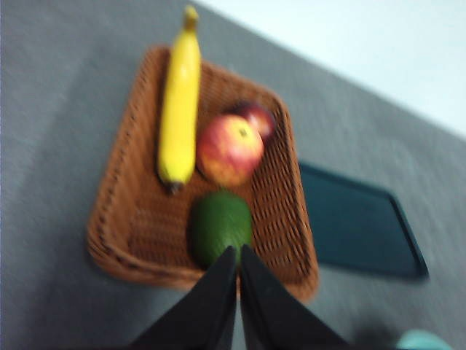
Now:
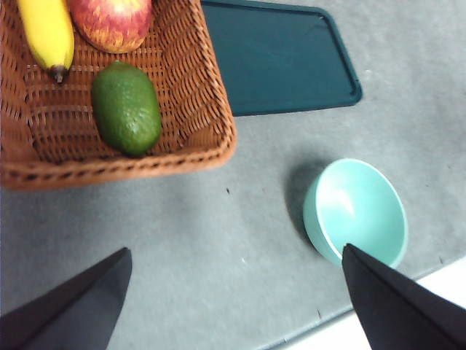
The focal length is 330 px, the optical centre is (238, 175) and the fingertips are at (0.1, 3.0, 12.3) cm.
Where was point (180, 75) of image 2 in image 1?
[268, 214]
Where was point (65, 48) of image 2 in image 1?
[188, 167]
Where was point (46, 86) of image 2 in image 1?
[157, 196]
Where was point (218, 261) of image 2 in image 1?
out of view
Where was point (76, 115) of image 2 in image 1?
[173, 226]
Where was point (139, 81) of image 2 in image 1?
[242, 206]
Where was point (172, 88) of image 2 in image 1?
[257, 224]
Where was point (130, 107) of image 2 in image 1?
[229, 225]
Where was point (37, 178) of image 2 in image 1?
[135, 270]
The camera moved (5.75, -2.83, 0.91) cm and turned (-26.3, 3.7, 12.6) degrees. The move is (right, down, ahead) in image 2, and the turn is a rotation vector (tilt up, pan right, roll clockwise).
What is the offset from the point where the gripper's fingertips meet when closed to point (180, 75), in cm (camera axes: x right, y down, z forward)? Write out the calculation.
Match in image 1: (268, 214)
Lens distortion: small
Without the rotation = (268, 214) rotated by (26.3, -3.7, -12.6) degrees = (238, 53)
Shift in x = 238 - 180 = 58 px
Pixels from centre = 238 - 238 = 0 px
Depth = (focal length * move right - pixels from centre * move ahead) / shift = (330 * 5.75 - 0 * 0.91) / 58 = (1897.5 - 0) / 58 = 1897.5 / 58 = 32.7 cm
Right of the camera = (x - centre x) * depth / focal length = (180 - 238) * 32.7 / 330 = -5.7 cm
Down from the camera = (y - centre y) * depth / focal length = (75 - 175) * 32.7 / 330 = -9.9 cm
From the fingertips = (right, down, depth) - fingertips = (-5.7, -9.9, 32.7) - (0.1, 3.0, 12.3) = (-5.8, -12.9, 20.4) cm
Between the fingers? no
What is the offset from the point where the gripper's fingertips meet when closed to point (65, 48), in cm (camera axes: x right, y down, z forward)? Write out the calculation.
Match in image 1: (188, 167)
Lens distortion: small
Without the rotation = (188, 167) rotated by (26.3, -3.7, -12.6) degrees = (139, 18)
Shift in x = 139 - 65 = 74 px
Pixels from centre = 139 - 238 = -99 px
Depth = (focal length * move right - pixels from centre * move ahead) / shift = (330 * 5.75 - (-99) * 0.91) / 74 = (1897.5 - (-90.09)) / 74 = 1987.59 / 74 = 26.9 cm
Right of the camera = (x - centre x) * depth / focal length = (65 - 238) * 26.9 / 330 = -14.1 cm
Down from the camera = (y - centre y) * depth / focal length = (48 - 175) * 26.9 / 330 = -10.4 cm
From the fingertips = (right, down, depth) - fingertips = (-14.1, -10.4, 26.9) - (0.1, 3.0, 12.3) = (-14.2, -13.4, 14.6) cm
Between the fingers? no
